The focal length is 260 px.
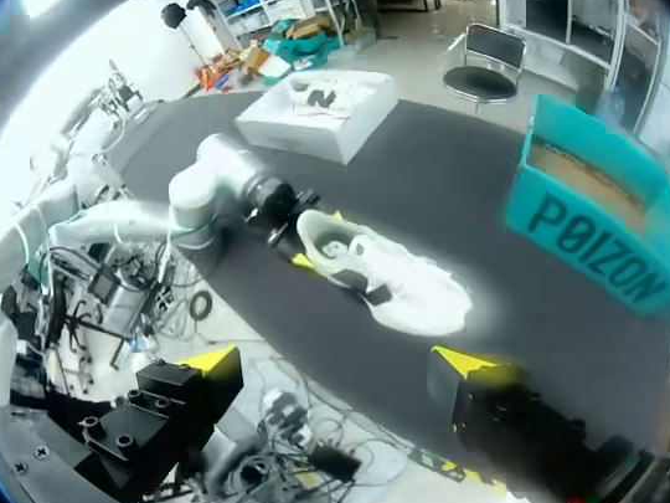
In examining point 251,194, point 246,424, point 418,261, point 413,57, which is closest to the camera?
point 418,261

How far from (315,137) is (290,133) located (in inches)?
3.14

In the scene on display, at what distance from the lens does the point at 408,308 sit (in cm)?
34.5

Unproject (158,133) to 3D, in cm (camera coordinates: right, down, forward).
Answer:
(-108.8, -72.9, 122.3)

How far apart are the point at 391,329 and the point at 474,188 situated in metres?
0.323

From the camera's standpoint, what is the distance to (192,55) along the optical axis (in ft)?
10.349

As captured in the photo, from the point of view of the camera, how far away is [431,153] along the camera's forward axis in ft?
1.744

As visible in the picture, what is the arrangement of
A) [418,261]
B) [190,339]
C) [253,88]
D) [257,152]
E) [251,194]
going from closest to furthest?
[418,261], [251,194], [257,152], [190,339], [253,88]

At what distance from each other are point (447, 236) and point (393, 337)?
0.199m

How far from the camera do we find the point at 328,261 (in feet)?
1.282

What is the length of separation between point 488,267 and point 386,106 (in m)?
0.487

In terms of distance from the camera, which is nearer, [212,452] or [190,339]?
[212,452]

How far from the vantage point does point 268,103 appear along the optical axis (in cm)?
72.3

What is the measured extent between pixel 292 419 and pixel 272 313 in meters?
0.738

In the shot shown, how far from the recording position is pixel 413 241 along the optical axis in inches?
17.75

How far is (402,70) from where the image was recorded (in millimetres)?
2114

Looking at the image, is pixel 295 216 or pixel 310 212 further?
pixel 295 216

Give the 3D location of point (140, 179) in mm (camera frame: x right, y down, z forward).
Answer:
(-941, -352, 980)

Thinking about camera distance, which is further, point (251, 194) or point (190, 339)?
point (190, 339)

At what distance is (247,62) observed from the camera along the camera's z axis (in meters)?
2.702

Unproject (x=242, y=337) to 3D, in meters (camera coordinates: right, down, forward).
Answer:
(-0.507, 0.465, 1.318)

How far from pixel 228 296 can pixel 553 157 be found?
806mm

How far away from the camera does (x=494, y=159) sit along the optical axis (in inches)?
18.84
